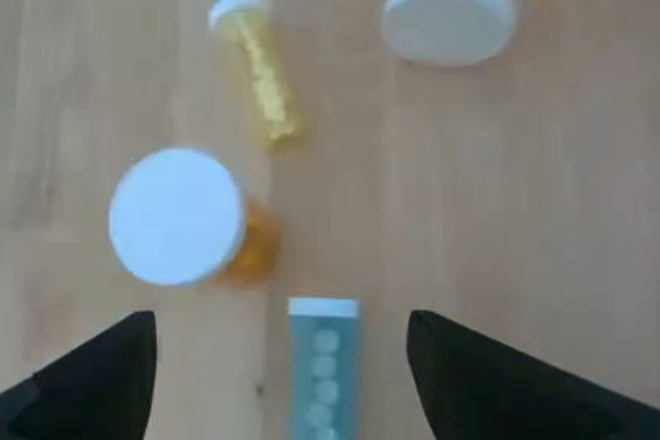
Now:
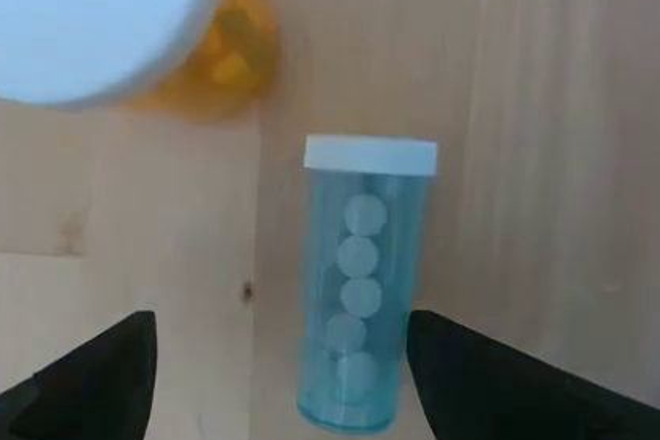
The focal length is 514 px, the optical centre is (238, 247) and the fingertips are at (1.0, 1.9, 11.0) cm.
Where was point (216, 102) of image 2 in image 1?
[240, 277]
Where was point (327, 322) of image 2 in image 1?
[308, 408]
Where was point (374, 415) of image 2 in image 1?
out of view
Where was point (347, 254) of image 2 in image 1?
[317, 365]
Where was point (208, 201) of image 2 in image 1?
[235, 335]
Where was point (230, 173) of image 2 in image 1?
[249, 318]
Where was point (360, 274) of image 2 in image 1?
[326, 377]
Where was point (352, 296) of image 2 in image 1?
[322, 391]
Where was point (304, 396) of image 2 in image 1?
out of view
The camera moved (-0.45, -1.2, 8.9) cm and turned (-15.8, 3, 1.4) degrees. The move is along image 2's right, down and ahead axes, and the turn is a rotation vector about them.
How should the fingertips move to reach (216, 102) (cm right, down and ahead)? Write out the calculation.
In image 1: (240, 277)
Lens distortion: small
Corrected for the turn = (240, 277) rotated by (15.8, -3, -1.4) degrees = (212, 134)
Disparity in y = 134 − 102 = 32 px
Pixels from centre = 134 − 247 = -113 px
Depth = (focal length × move down − pixels from centre × move ahead) / disparity = (514 × (-1.2) − (-113) × 8.9) / 32 = (-616.8 − (-1005.7)) / 32 = 388.9 / 32 = 12.2 cm
Right of the camera = (x − centre x) × depth / focal length = (216 − 238) × 12.2 / 514 = -0.5 cm
Down from the camera = (y − centre y) × depth / focal length = (102 − 247) × 12.2 / 514 = -3.4 cm
From the fingertips = (right, down, depth) − fingertips = (-0.5, -3.4, 12.2) − (1.0, 1.9, 11.0) = (-1.5, -5.3, 1.2) cm
Between the fingers? no
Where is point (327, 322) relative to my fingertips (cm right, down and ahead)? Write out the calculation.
In image 1: (308, 408)
Lens distortion: small
Corrected for the turn = (308, 408) rotated by (15.8, -3, -1.4) degrees = (280, 259)
Disparity in y = 259 − 322 = -63 px
Pixels from centre = 259 − 247 = 12 px
Depth = (focal length × move down − pixels from centre × move ahead) / disparity = (514 × (-1.2) − 12 × 8.9) / (-63) = (-616.8 − 106.8) / (-63) = -723.6 / (-63) = 11.5 cm
Right of the camera = (x − centre x) × depth / focal length = (327 − 238) × 11.5 / 514 = 2.0 cm
Down from the camera = (y − centre y) × depth / focal length = (322 − 247) × 11.5 / 514 = 1.7 cm
From the fingertips = (right, down, depth) − fingertips = (2.0, 1.7, 11.5) − (1.0, 1.9, 11.0) = (1.0, -0.2, 0.5) cm
Between the fingers? maybe
